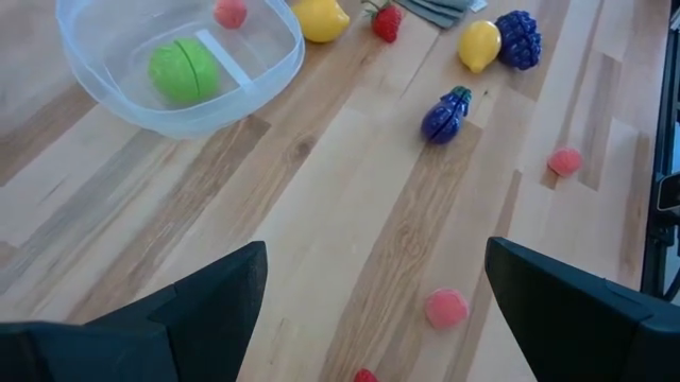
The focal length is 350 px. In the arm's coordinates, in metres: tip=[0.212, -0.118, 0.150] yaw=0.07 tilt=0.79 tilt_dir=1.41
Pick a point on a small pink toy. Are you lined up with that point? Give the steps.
Small pink toy: at (447, 311)
Spot straight below the gripper: (308, 306)
Error right in the image ≈ 0.101 m
Error up in the image ≈ -0.004 m
Image right, in the arm's axes = (cos(yaw), sin(yaw)) = (cos(0.07), sin(0.07)) = (0.998, 0.070)
Image up, in the arm's axes = (-sin(yaw), cos(yaw)) = (-0.070, 0.998)
Move = error right * image right + error up * image up = 0.101 * (0.998, 0.070) + (-0.004) * (-0.070, 0.998) = (0.101, 0.003) m
Target = tip + move = (0.212, -0.118) + (0.101, 0.003) = (0.313, -0.115) m
Distance to move = sqrt(0.101^2 + 0.003^2) = 0.101 m
Lined up (within 0.02 m)? 0.101 >= 0.02, so no
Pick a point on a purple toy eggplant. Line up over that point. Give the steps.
Purple toy eggplant: at (442, 120)
Spot straight below the gripper: (308, 306)
Error right in the image ≈ 0.110 m
Error up in the image ≈ 0.160 m
Image right, in the arm's axes = (cos(yaw), sin(yaw)) = (cos(0.07), sin(0.07)) = (0.998, 0.070)
Image up, in the arm's axes = (-sin(yaw), cos(yaw)) = (-0.070, 0.998)
Move = error right * image right + error up * image up = 0.110 * (0.998, 0.070) + 0.160 * (-0.070, 0.998) = (0.099, 0.167) m
Target = tip + move = (0.212, -0.118) + (0.099, 0.167) = (0.311, 0.049) m
Distance to move = sqrt(0.099^2 + 0.167^2) = 0.194 m
Lined up already (within 0.02 m)? 0.194 >= 0.02, so no
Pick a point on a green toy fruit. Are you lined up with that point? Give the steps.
Green toy fruit: at (183, 65)
Spot straight below the gripper: (308, 306)
Error right in the image ≈ -0.111 m
Error up in the image ≈ 0.174 m
Image right, in the arm's axes = (cos(yaw), sin(yaw)) = (cos(0.07), sin(0.07)) = (0.998, 0.070)
Image up, in the arm's axes = (-sin(yaw), cos(yaw)) = (-0.070, 0.998)
Move = error right * image right + error up * image up = -0.111 * (0.998, 0.070) + 0.174 * (-0.070, 0.998) = (-0.123, 0.166) m
Target = tip + move = (0.212, -0.118) + (-0.123, 0.166) = (0.089, 0.048) m
Distance to move = sqrt((-0.123)^2 + 0.166^2) = 0.207 m
Lined up (within 0.02 m)? 0.207 >= 0.02, so no
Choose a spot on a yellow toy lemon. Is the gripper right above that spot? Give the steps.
Yellow toy lemon: at (480, 37)
Spot straight below the gripper: (308, 306)
Error right in the image ≈ 0.164 m
Error up in the image ≈ 0.267 m
Image right, in the arm's axes = (cos(yaw), sin(yaw)) = (cos(0.07), sin(0.07)) = (0.998, 0.070)
Image up, in the arm's axes = (-sin(yaw), cos(yaw)) = (-0.070, 0.998)
Move = error right * image right + error up * image up = 0.164 * (0.998, 0.070) + 0.267 * (-0.070, 0.998) = (0.145, 0.278) m
Target = tip + move = (0.212, -0.118) + (0.145, 0.278) = (0.357, 0.160) m
Distance to move = sqrt(0.145^2 + 0.278^2) = 0.314 m
Lined up (within 0.02 m)? 0.314 >= 0.02, so no
